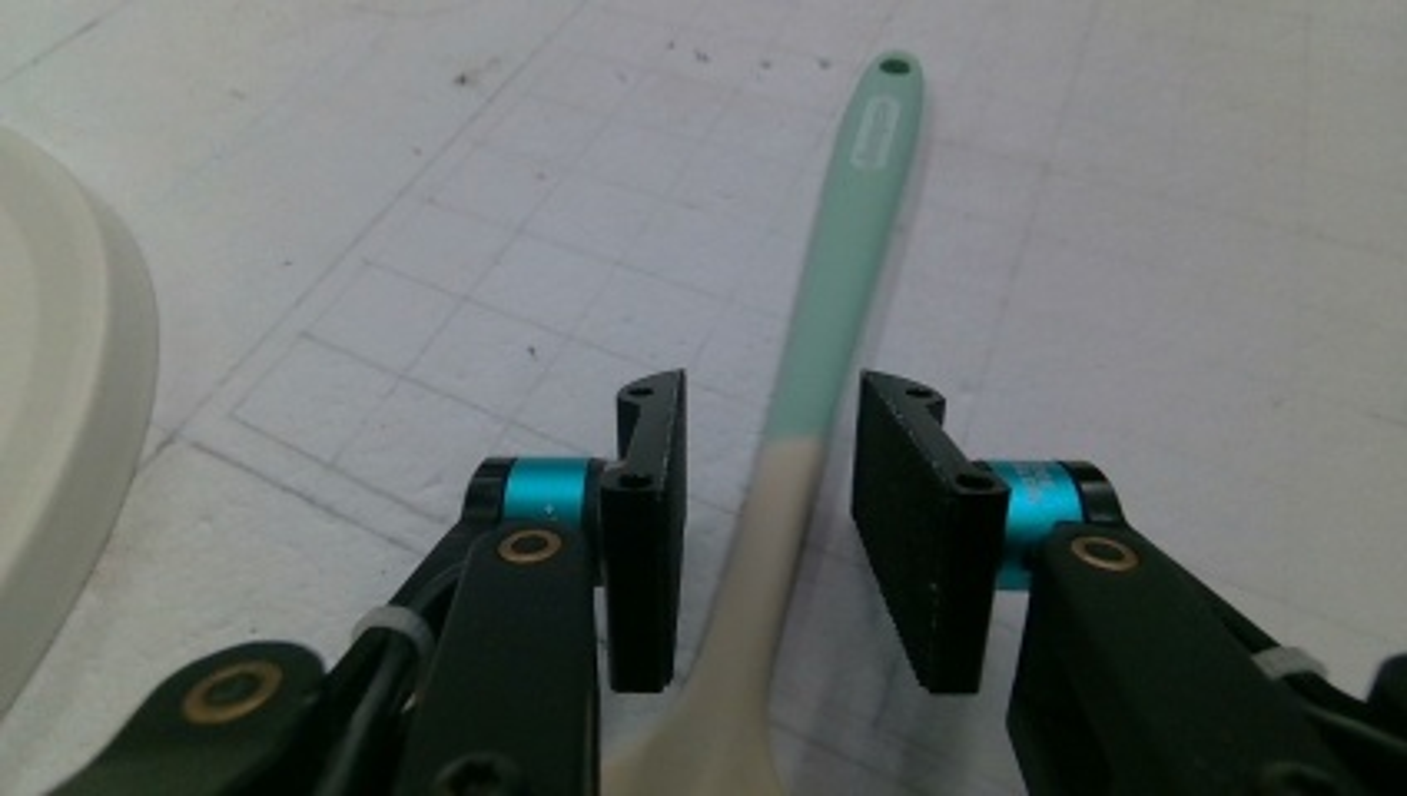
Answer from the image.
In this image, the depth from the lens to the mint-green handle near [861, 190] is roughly 15 centimeters.
